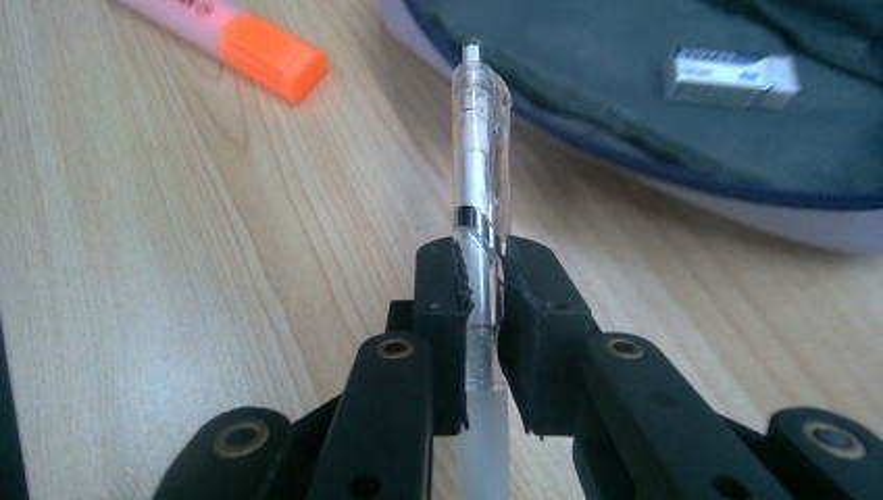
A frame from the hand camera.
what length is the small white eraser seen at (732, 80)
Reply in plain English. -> Physically, the small white eraser seen at (732, 80) is about 5 cm in length.
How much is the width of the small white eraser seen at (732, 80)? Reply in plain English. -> Width-wise, the small white eraser seen at (732, 80) comes in at 2 cm.
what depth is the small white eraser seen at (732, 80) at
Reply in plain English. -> The small white eraser seen at (732, 80) sits 16 cm from the camera.
